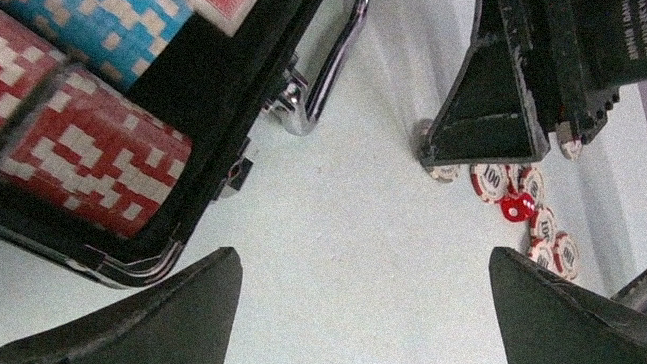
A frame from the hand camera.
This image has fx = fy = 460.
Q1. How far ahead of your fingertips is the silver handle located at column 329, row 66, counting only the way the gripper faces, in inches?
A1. 5 in or so.

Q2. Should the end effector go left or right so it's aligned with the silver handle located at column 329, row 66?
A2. Left for the silver handle located at column 329, row 66.

